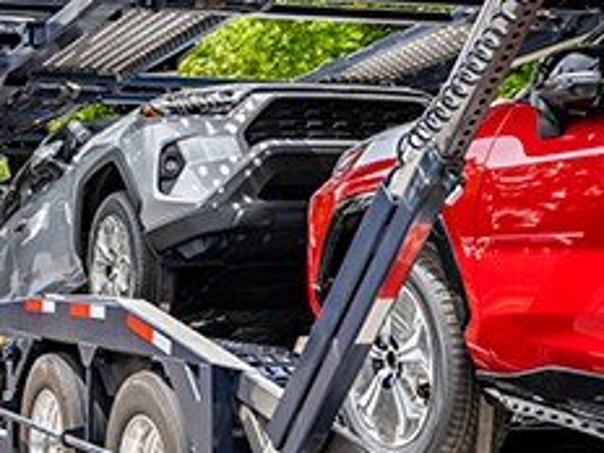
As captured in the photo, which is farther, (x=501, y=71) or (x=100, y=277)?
(x=100, y=277)

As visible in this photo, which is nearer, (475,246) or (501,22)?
(501,22)

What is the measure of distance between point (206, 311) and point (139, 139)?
896 millimetres

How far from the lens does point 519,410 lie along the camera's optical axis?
362 cm

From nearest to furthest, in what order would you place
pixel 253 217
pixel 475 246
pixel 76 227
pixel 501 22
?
pixel 501 22
pixel 475 246
pixel 253 217
pixel 76 227

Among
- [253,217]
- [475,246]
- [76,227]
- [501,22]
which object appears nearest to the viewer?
[501,22]

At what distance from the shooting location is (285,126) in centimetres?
525

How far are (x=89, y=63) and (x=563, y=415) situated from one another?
4.33 metres

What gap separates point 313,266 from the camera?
455cm

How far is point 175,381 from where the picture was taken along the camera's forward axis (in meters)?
4.59

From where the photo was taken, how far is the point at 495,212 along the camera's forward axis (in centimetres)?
366

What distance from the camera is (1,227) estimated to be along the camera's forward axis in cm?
713

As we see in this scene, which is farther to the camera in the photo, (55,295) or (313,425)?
(55,295)

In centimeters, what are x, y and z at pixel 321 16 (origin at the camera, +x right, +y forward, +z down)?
(7, 568, -96)

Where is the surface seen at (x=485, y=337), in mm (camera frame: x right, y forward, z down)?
(517, 3664, 325)

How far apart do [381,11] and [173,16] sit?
41.9 inches

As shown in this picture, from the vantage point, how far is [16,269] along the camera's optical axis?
6857 millimetres

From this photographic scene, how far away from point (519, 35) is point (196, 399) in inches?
76.6

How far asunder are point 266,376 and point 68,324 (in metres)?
1.50

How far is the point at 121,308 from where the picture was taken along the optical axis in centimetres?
503

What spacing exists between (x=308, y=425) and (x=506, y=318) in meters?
0.68

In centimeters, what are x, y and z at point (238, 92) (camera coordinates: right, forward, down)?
(-29, 529, -58)

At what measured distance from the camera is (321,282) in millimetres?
4527
